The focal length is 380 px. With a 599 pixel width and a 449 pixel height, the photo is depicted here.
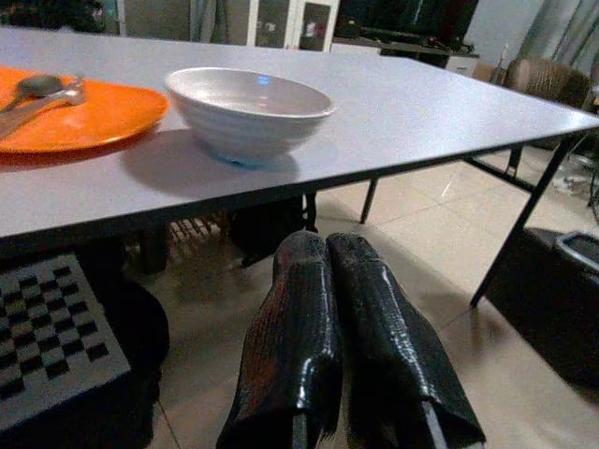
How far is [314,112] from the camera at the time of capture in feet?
1.24

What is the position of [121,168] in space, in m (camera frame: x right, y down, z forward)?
(-0.143, -0.042, 0.305)

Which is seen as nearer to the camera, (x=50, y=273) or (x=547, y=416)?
(x=50, y=273)

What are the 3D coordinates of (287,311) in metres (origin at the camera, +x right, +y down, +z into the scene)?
(-0.002, 0.015, 0.063)

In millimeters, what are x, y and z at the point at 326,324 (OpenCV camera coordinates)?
(4, 17, 62)

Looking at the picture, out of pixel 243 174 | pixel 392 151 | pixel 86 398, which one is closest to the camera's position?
pixel 243 174

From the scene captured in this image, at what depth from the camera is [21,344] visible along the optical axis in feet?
2.08

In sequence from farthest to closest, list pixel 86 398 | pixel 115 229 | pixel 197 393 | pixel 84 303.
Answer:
1. pixel 197 393
2. pixel 84 303
3. pixel 86 398
4. pixel 115 229

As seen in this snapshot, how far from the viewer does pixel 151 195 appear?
0.921 ft

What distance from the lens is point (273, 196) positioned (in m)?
0.33

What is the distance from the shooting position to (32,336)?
0.65 metres

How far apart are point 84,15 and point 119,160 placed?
929mm

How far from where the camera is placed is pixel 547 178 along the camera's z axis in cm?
95.9

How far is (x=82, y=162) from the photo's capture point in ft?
0.99

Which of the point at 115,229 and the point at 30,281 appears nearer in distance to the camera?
the point at 115,229

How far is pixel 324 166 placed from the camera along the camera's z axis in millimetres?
372

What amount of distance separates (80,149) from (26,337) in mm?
502

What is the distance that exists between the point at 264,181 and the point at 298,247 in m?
0.25

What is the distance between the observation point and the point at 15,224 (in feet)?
0.75

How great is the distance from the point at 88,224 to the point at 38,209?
0.04 meters

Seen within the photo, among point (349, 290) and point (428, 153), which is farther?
point (428, 153)

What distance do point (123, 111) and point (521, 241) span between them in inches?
43.62

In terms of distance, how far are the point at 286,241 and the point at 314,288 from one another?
0.070 ft
